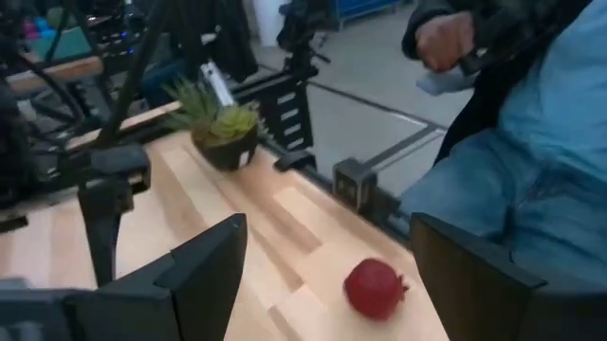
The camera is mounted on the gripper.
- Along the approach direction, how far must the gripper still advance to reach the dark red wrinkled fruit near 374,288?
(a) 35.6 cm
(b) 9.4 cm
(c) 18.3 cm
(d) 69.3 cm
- (b) 9.4 cm
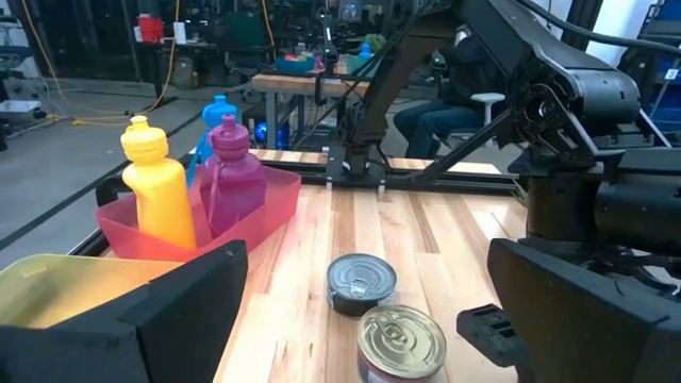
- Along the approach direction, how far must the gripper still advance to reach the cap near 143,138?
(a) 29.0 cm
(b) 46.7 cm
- (a) 29.0 cm
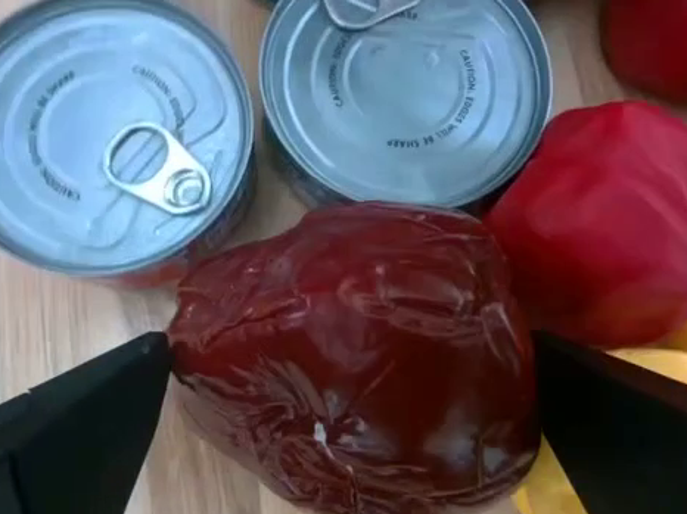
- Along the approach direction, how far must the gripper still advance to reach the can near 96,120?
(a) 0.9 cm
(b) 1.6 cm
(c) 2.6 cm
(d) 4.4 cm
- (d) 4.4 cm
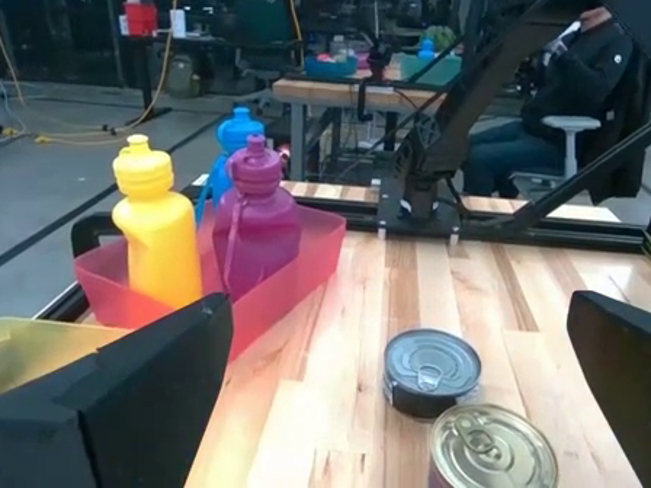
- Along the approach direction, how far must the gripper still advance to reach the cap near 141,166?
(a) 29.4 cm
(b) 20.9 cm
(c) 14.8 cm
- (a) 29.4 cm
